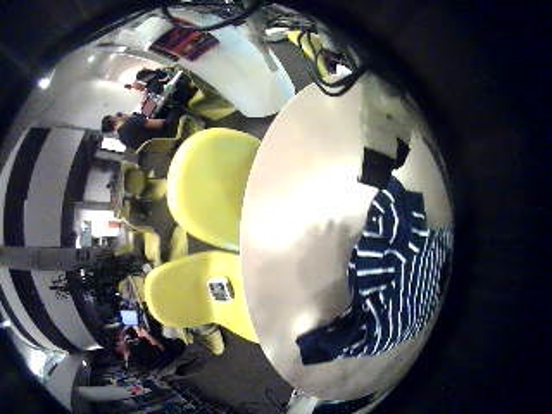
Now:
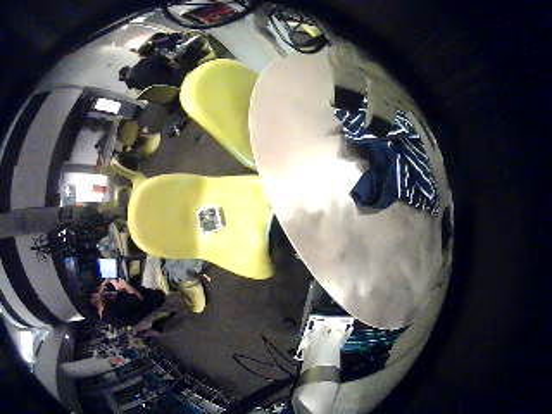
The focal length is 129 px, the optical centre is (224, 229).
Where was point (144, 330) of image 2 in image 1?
[167, 375]
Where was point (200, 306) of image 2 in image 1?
[220, 349]
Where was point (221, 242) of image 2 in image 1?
[230, 312]
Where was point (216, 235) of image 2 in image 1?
[225, 304]
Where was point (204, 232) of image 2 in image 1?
[215, 300]
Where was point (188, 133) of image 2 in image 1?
hidden
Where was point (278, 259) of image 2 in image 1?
hidden
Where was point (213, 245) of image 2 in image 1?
[222, 314]
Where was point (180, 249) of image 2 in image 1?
[195, 318]
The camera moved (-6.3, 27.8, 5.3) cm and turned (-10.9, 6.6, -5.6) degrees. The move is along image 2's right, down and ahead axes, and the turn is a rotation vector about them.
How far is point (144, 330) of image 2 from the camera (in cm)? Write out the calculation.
Match in image 1: (167, 375)
Lens distortion: too large to triangulate
Estimated depth ≈ 78.1 cm
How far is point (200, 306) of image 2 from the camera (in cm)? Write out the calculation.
Match in image 1: (220, 349)
Lens distortion: too large to triangulate
Estimated depth ≈ 135.0 cm
